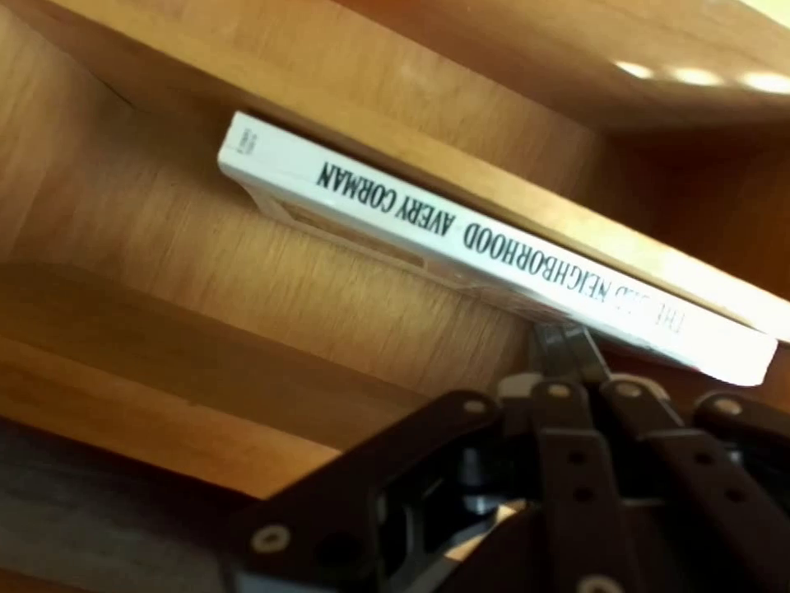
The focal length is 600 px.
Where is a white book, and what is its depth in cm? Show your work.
Location: (318, 190)
Opposite edges: (221, 149), (763, 378)
Size in pixels = sqrt((763 - 221)**2 + (378 - 149)**2) = 588 px
Real size ~ 17.8 cm
Distance from the camera = focal length * real size / size in pixels = 600 * 17.8 / 588 = 18.2 cm
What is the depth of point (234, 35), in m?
0.280
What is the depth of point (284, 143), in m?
0.167
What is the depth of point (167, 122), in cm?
27.2
